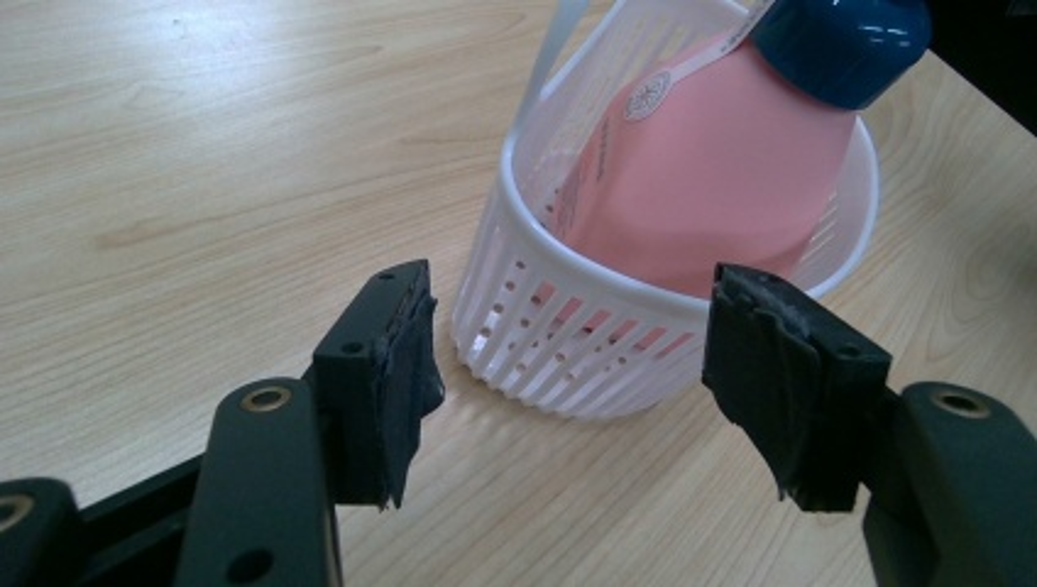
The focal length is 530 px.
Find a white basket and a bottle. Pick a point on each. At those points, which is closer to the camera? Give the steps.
White basket: at (600, 372), depth ≈ 15.5 cm
Bottle: at (700, 184), depth ≈ 13.4 cm
Comparison: 13.4 < 15.5
Answer: bottle
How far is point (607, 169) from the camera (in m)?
0.147
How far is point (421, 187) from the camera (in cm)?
22.2
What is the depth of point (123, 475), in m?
0.138
